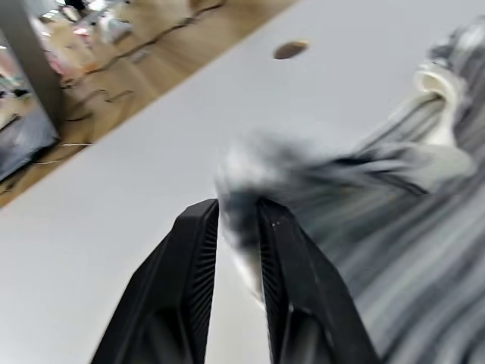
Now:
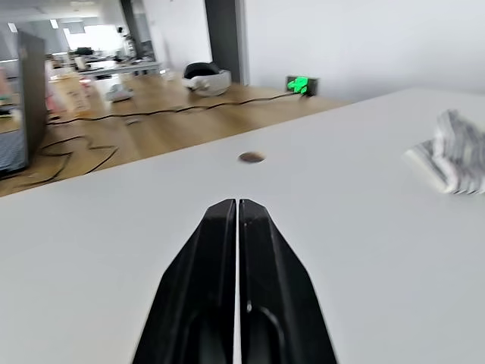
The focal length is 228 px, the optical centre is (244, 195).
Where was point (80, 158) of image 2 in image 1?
[103, 114]
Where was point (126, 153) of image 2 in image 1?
[143, 94]
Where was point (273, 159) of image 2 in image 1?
[322, 41]
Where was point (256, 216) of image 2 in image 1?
on the gripper
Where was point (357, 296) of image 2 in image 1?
out of view
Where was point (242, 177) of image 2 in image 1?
[286, 79]
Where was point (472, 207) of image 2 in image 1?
out of view
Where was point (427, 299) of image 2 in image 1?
out of view
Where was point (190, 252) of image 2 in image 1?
on the gripper
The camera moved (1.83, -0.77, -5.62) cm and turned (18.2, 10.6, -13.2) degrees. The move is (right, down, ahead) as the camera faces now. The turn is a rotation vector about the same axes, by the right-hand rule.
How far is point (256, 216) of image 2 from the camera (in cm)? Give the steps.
In image 1: it moves with the camera, so can't triangulate
Estimated depth ~ 7.8 cm
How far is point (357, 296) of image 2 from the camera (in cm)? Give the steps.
In image 1: out of view, so can't triangulate
Estimated depth ~ 18.9 cm
